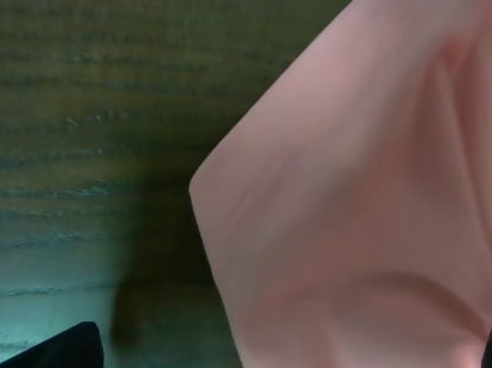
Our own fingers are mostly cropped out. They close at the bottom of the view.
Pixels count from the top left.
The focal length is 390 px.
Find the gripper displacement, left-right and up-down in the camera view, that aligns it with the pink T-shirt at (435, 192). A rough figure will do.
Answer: Right 4 centimetres; up 3 centimetres.
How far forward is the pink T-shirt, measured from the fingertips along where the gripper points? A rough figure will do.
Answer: 4 centimetres.
